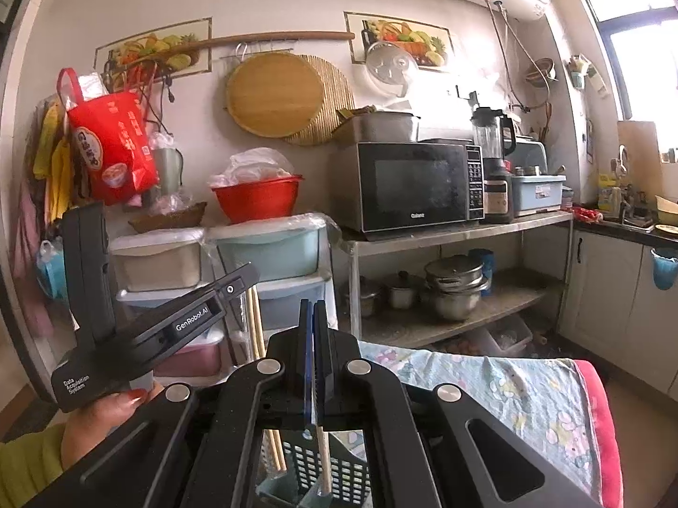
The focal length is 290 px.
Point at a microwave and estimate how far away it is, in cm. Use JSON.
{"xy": [383, 186], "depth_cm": 79.3}
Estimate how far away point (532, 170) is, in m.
0.967
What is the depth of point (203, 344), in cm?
80.6
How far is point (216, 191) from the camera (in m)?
0.823
